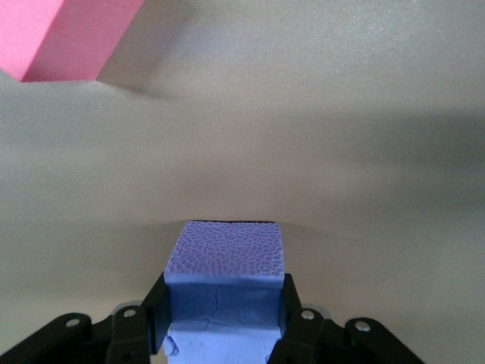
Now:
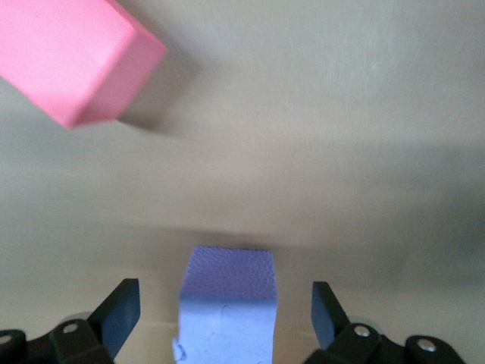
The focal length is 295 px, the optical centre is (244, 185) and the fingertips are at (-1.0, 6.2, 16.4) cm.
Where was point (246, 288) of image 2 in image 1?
[245, 265]
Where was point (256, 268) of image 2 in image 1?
[259, 242]
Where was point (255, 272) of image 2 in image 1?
[257, 247]
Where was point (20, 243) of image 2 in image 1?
out of view
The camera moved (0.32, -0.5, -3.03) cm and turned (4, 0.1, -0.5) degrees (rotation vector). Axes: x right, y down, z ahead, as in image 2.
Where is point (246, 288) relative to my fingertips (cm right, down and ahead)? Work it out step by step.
Match in image 1: (245, 265)
Lens distortion: small
With the camera's turn undone = (245, 265) rotated by (-4, -0.1, 0.5) degrees = (244, 288)
Parallax in x = 244 - 246 = -2 px, too small to triangulate
Estimated depth ≈ 17.8 cm
Right of the camera = (x - centre x) * depth / focal length = (246 - 244) * 17.8 / 295 = 0.1 cm
Down from the camera = (y - centre y) * depth / focal length = (288 - 185) * 17.8 / 295 = 6.2 cm
From the fingertips = (right, down, depth) - fingertips = (0.1, 6.2, 17.8) - (-1.0, 6.2, 16.4) = (1.1, 0.0, 1.4) cm
Is that point where the fingertips would close? maybe
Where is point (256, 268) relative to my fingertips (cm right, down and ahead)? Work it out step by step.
Match in image 1: (259, 242)
Lens distortion: small
With the camera's turn undone = (259, 242) rotated by (-4, -0.1, 0.5) degrees = (258, 264)
Parallax in y = 264 - 268 = -4 px, too small to triangulate
Estimated depth ≈ 20.1 cm
Right of the camera = (x - centre x) * depth / focal length = (256 - 244) * 20.1 / 295 = 0.8 cm
Down from the camera = (y - centre y) * depth / focal length = (268 - 185) * 20.1 / 295 = 5.7 cm
From the fingertips = (right, down, depth) - fingertips = (0.8, 5.7, 20.1) - (-1.0, 6.2, 16.4) = (1.8, -0.5, 3.7) cm
Is that point where the fingertips would close? no
